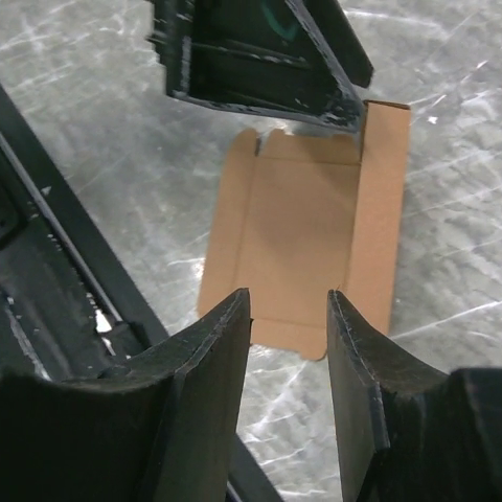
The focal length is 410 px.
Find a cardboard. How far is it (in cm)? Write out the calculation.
Pixel: (306, 224)
Opposite edges: (290, 349), (312, 137)
Apparent size = √((312 - 290)² + (349 - 137)²) = 213 px
Real size ≈ 16.0 cm
Distance from the camera = focal length · real size / apparent size = 410 · 16.0 / 213 = 30.8 cm
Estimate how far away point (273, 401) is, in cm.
28.8
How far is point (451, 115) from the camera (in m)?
0.303
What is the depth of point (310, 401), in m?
0.284
